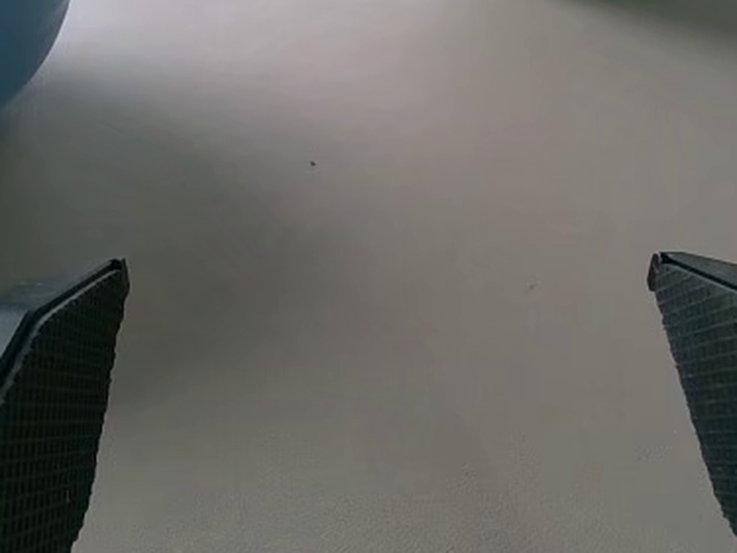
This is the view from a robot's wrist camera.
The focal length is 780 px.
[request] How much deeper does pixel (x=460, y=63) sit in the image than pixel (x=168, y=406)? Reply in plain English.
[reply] Subtracting the depth of pixel (x=168, y=406) from that of pixel (x=460, y=63) gives 0.104 metres.
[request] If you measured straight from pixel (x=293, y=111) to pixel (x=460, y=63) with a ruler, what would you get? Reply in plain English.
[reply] Between pixel (x=293, y=111) and pixel (x=460, y=63), the distance is 0.062 metres.
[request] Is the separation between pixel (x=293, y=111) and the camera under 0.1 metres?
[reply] No
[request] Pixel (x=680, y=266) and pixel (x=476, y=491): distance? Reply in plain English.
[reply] Pixel (x=680, y=266) and pixel (x=476, y=491) are 0.059 metres apart.
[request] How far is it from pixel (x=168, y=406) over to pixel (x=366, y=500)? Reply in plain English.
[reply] The real-world distance between pixel (x=168, y=406) and pixel (x=366, y=500) is approximately 0.041 metres.
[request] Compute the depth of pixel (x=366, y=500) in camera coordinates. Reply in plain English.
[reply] In camera coordinates, pixel (x=366, y=500) has a depth of 0.137 metres.
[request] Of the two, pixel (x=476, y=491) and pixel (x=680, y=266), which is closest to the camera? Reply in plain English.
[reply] Of pixel (x=476, y=491) and pixel (x=680, y=266), the lower depth value goes to pixel (x=680, y=266).
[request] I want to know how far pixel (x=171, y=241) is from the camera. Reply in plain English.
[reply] Pixel (x=171, y=241) has a depth from the camera of 0.179 metres.
